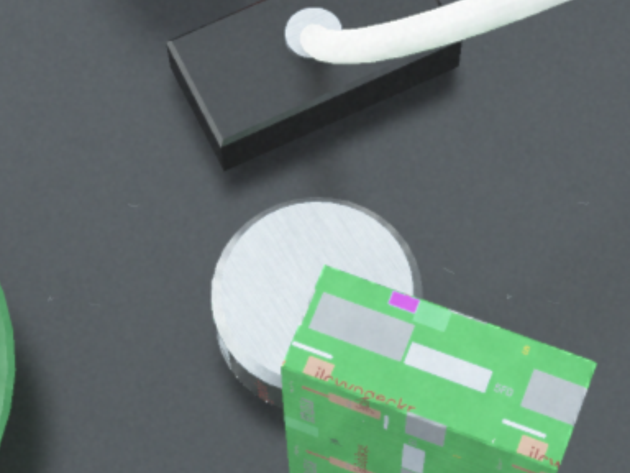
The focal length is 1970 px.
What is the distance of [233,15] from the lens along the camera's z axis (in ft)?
2.774

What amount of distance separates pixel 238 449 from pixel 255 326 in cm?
5.4

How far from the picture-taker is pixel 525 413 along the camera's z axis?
0.607 metres

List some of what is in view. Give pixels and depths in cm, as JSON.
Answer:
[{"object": "box", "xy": [424, 429], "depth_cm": 61.5}]

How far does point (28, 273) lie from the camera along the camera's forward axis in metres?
0.831

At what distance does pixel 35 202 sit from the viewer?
843 mm

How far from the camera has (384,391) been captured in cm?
61.0

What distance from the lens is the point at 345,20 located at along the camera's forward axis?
84.4cm

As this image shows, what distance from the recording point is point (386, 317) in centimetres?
61.9

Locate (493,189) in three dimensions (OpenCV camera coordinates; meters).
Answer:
(0.076, -0.020, 0.843)

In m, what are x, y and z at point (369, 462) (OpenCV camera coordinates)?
(0.019, 0.077, 0.671)

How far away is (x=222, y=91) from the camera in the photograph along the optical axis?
0.832 metres
